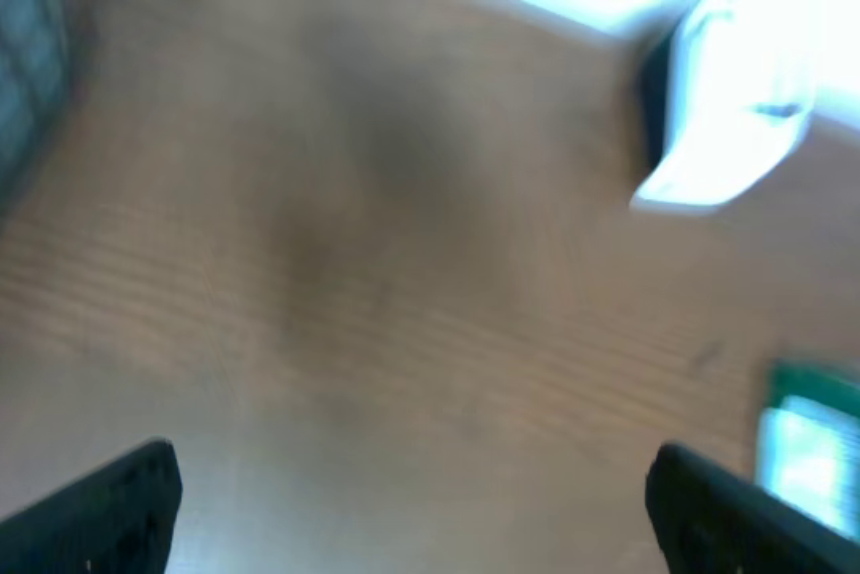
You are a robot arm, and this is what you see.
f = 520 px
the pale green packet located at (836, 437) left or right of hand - Right.
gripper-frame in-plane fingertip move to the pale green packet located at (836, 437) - 30.8 centimetres right, 18.6 centimetres down.
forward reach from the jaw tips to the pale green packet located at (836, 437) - 21.3 centimetres.
